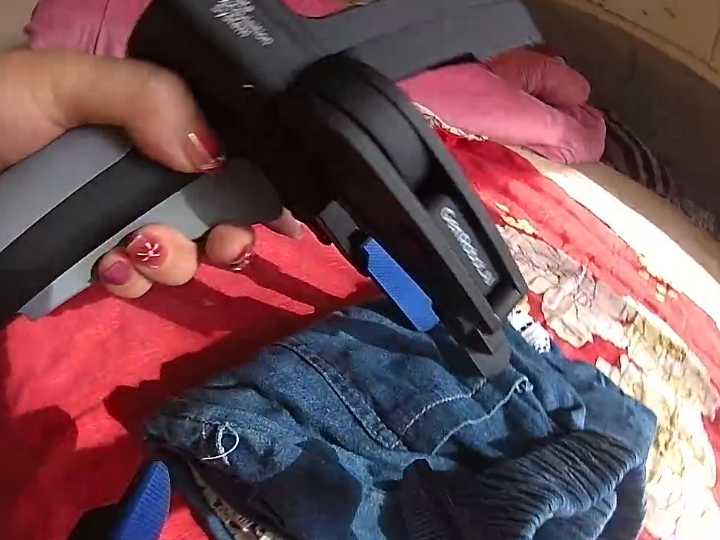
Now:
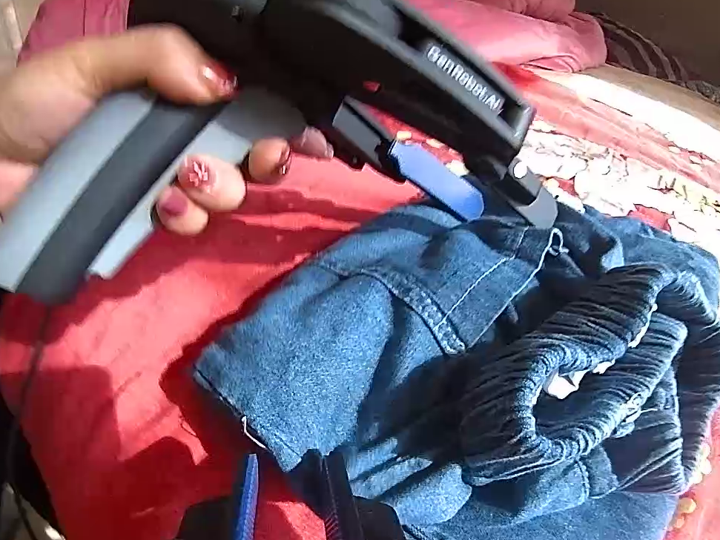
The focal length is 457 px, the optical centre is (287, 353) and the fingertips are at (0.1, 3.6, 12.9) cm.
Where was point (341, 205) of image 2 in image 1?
[300, 280]
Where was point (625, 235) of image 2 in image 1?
[580, 381]
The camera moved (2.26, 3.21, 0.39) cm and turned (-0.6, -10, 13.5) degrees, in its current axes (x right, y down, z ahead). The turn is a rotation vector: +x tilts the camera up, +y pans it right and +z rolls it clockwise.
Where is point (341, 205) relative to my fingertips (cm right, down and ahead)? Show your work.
Same point in image 1: (300, 280)
Lens distortion: too large to triangulate
Estimated depth ≈ 26.3 cm
Right of the camera ≈ 3.3 cm
Down from the camera ≈ -8.9 cm
Offset = (right, down, depth) − fingertips = (3.3, -8.9, 26.3) − (0.1, 3.6, 12.9) = (3.2, -12.5, 13.4) cm
If I closed now, would that point be between the fingertips? no
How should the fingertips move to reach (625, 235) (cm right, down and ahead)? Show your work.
Same point in image 1: (580, 381)
Lens distortion: too large to triangulate
Estimated depth ≈ 18.7 cm
Right of the camera ≈ 18.0 cm
Down from the camera ≈ -6.3 cm
Offset = (right, down, depth) − fingertips = (18.0, -6.3, 18.7) − (0.1, 3.6, 12.9) = (17.9, -9.9, 5.8) cm
If I closed now, would that point be between the fingertips? no
